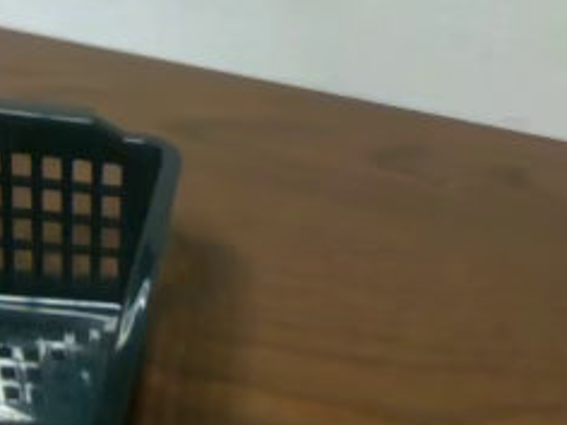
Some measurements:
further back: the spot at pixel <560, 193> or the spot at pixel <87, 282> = the spot at pixel <560, 193>
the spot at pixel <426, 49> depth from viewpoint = 580 millimetres
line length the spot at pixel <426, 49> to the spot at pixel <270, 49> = 119 millimetres
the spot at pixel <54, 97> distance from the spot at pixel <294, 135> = 161 millimetres
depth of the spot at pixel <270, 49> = 602 millimetres
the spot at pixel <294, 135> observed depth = 548 millimetres
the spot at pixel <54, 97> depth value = 549 millimetres
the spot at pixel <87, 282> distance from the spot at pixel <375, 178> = 210 millimetres
